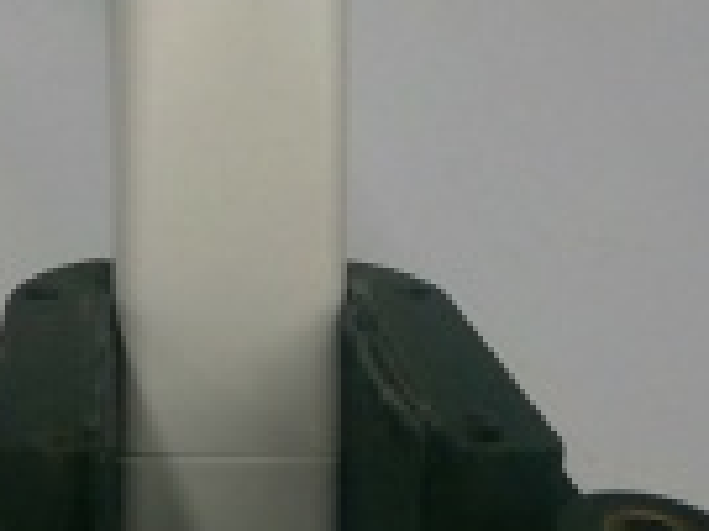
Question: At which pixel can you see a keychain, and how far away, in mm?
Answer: I don't see any keychain in this image.

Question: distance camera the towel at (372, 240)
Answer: The camera can't see the towel from here.

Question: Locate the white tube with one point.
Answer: (223, 81)

